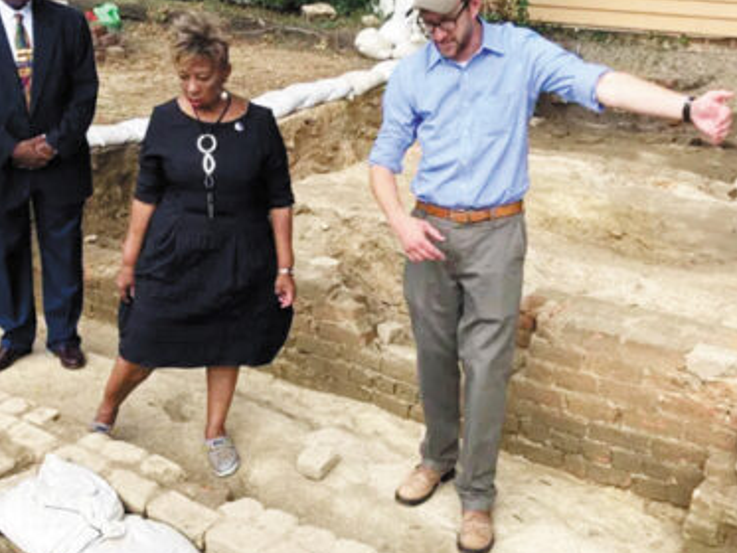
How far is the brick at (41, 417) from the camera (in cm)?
403.1
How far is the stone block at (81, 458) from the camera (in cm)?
364.5
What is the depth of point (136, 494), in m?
3.461
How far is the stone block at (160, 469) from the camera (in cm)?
367.4
